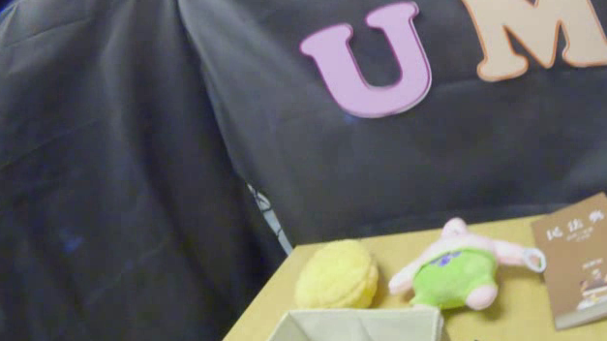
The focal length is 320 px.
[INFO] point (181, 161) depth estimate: 86 cm
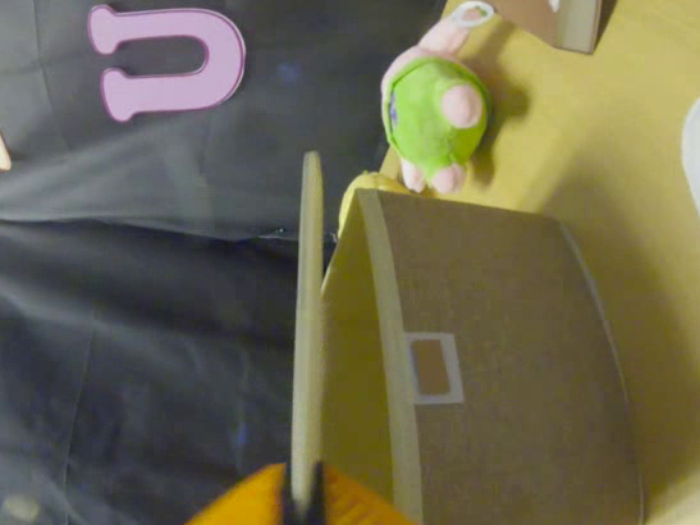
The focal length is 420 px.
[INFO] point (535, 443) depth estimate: 18 cm
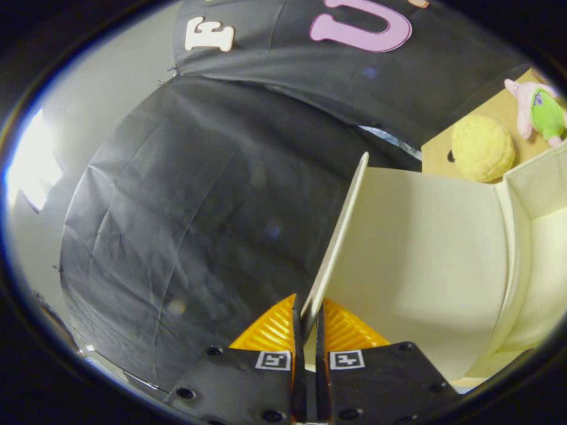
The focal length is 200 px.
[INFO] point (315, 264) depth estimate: 52 cm
